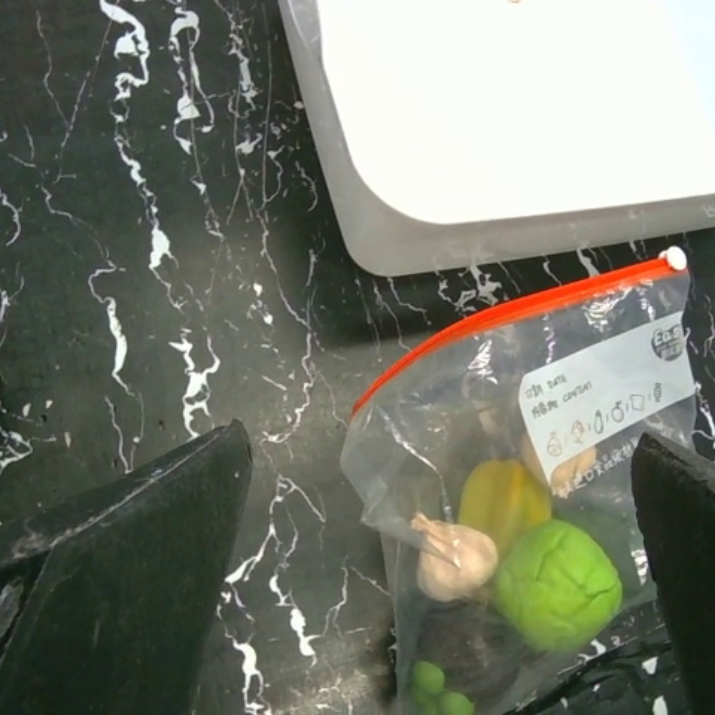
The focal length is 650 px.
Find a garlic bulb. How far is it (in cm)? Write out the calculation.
Location: (459, 559)
Endpoints: (419, 559), (494, 549)
Size in the image = sqrt((494 - 419)**2 + (559 - 549)**2) = 76 px
Real size ~ 4.2 cm
Depth = focal length * real size / size in the image = 650 * 4.2 / 76 = 35.9 cm
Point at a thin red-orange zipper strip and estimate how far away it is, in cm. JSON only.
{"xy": [653, 268], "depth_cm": 39.1}
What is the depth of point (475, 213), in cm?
33.5
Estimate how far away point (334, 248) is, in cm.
46.2
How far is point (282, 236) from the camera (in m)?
0.45
